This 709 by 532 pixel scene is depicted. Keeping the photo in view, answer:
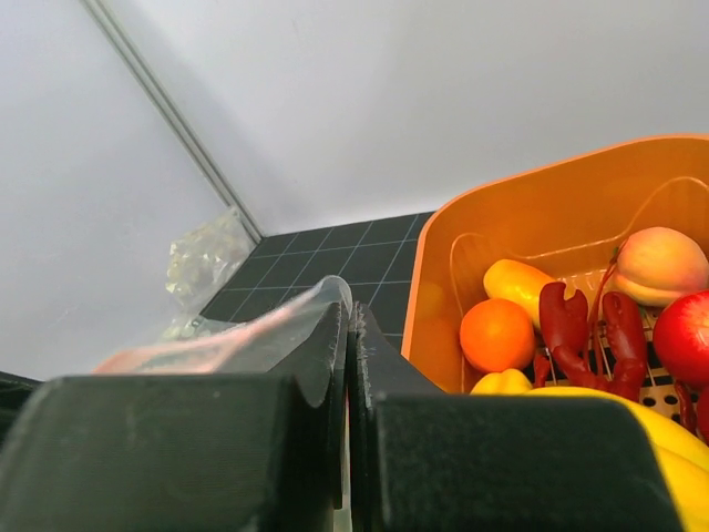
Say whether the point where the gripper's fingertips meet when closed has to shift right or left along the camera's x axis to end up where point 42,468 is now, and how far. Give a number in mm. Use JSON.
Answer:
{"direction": "left", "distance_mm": 19}

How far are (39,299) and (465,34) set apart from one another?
2.669ft

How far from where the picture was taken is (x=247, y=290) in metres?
0.902

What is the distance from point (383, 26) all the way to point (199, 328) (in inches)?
25.00

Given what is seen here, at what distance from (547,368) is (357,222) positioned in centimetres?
60.8

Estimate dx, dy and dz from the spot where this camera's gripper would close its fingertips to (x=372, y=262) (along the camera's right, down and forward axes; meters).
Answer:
(0.032, -0.024, 0.621)

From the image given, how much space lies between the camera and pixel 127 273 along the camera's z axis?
865mm

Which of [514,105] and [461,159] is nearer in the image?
[514,105]

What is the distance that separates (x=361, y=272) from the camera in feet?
2.495

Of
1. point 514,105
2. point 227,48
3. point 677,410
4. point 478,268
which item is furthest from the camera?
point 227,48

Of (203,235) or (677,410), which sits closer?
(677,410)

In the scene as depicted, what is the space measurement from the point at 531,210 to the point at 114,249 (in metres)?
0.765

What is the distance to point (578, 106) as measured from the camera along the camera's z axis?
61.0 centimetres

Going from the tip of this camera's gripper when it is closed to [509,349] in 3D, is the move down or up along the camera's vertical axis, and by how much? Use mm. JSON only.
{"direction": "down", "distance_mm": 59}

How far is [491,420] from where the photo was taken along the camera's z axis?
0.032 m

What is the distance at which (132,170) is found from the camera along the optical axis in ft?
2.892

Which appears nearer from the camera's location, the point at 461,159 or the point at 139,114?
the point at 461,159

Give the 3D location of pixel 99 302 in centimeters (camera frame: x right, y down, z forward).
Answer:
(-49.0, 7.0, 81.9)

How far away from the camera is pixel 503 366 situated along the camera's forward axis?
0.399m

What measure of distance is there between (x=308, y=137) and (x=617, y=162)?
1.887 ft

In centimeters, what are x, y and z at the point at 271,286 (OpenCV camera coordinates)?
(-16.8, 4.2, 86.8)

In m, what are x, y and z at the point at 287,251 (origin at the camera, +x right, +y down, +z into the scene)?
(-0.152, -0.032, 0.963)

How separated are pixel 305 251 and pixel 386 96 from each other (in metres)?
0.358

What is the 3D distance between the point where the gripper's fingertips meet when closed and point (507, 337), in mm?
291

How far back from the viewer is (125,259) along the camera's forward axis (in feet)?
2.829

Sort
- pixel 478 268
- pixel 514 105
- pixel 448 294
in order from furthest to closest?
pixel 514 105
pixel 478 268
pixel 448 294

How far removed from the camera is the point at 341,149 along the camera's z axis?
83.5 centimetres
